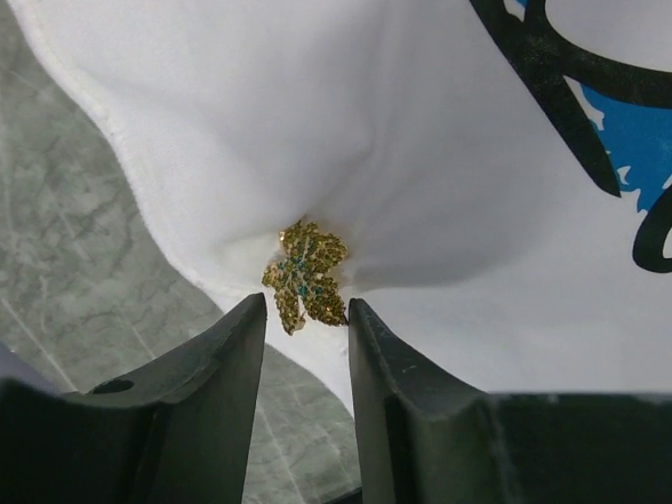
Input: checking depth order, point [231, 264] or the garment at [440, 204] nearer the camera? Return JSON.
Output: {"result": "garment at [440, 204]"}
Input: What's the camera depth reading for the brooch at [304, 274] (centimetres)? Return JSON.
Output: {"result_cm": 15.6}
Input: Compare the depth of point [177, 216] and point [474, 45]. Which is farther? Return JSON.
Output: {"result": "point [177, 216]"}
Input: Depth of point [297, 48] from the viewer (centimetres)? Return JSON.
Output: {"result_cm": 12.8}
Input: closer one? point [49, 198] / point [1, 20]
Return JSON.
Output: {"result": "point [1, 20]"}
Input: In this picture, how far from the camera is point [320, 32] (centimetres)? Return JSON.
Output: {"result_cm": 12.4}
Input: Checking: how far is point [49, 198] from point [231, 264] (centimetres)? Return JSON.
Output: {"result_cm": 8.3}
